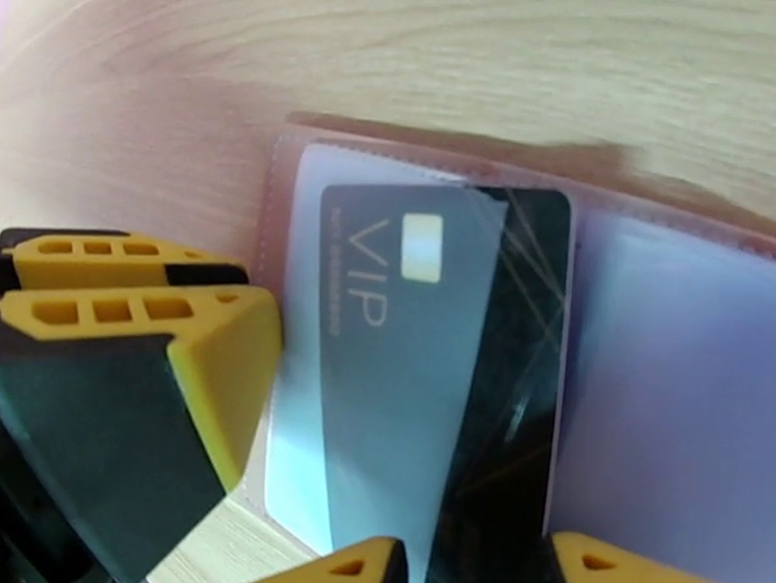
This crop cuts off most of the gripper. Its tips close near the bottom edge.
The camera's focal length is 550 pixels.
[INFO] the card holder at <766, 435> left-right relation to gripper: right
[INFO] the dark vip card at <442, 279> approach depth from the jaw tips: 2.7 cm
